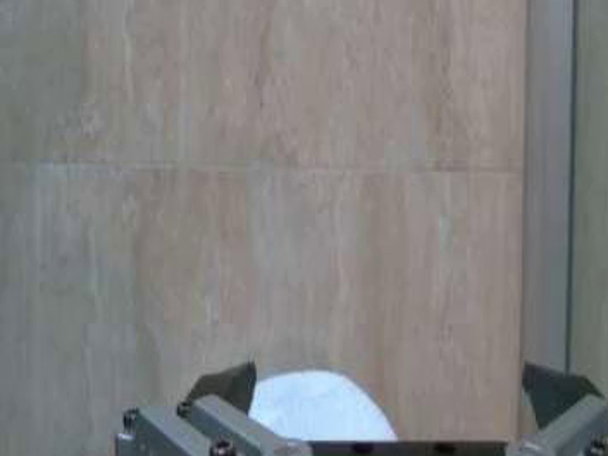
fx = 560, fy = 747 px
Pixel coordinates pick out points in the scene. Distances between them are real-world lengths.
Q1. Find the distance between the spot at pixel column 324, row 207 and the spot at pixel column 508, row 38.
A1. 22.1 cm

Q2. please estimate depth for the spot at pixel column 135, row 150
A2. 53.9 cm

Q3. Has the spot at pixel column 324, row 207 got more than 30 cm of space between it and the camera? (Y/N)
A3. Y

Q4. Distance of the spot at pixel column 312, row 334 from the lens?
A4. 54.9 cm

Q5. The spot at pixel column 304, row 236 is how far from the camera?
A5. 54.2 cm

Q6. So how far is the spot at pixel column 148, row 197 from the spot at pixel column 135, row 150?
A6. 3.5 cm

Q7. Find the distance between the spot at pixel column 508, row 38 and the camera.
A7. 52.7 cm

